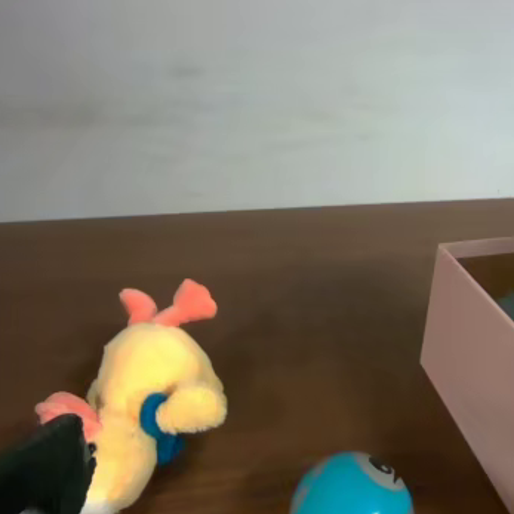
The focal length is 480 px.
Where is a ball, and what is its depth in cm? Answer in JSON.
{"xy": [353, 496], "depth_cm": 20.7}
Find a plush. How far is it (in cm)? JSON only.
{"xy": [154, 393], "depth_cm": 26.8}
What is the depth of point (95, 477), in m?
0.24
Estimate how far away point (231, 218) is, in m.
0.60
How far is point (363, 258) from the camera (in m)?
0.52
